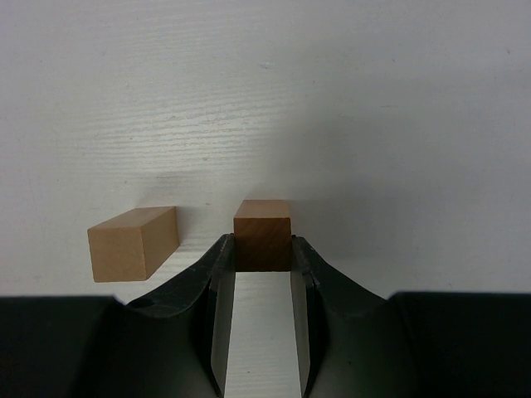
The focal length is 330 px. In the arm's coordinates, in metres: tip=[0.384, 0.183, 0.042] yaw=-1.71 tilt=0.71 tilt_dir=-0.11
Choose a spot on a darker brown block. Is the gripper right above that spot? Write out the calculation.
Darker brown block: at (262, 221)
Where the gripper would land: (262, 243)
Gap right in the image ~ 0.000 m
Gap up in the image ~ 0.012 m
Image right, in the arm's axes = (cos(yaw), sin(yaw)) = (cos(-1.71), sin(-1.71)) = (-0.139, -0.990)
Image up, in the arm's axes = (-sin(yaw), cos(yaw)) = (0.990, -0.139)
Move = gap right * image right + gap up * image up = 0.000 * (-0.139, -0.990) + 0.012 * (0.990, -0.139) = (0.012, -0.002) m
New position = tip + move = (0.384, 0.183) + (0.012, -0.002) = (0.396, 0.181) m
Distance to move = sqrt(0.012**2 + (-0.002)**2) = 0.012 m
Lined up (within 0.02 m)? 0.012 < 0.02, so yes
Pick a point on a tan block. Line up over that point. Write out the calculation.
Tan block: at (129, 245)
Where the gripper would land: (262, 243)
Gap right in the image ~ -0.057 m
Gap up in the image ~ 0.002 m
Image right, in the arm's axes = (cos(yaw), sin(yaw)) = (cos(-1.71), sin(-1.71)) = (-0.139, -0.990)
Image up, in the arm's axes = (-sin(yaw), cos(yaw)) = (0.990, -0.139)
Move = gap right * image right + gap up * image up = -0.057 * (-0.139, -0.990) + 0.002 * (0.990, -0.139) = (0.010, 0.056) m
New position = tip + move = (0.384, 0.183) + (0.010, 0.056) = (0.394, 0.239) m
Distance to move = sqrt(0.010**2 + 0.056**2) = 0.057 m
Lined up before the move (within 0.02 m)? 0.057 >= 0.02, so no
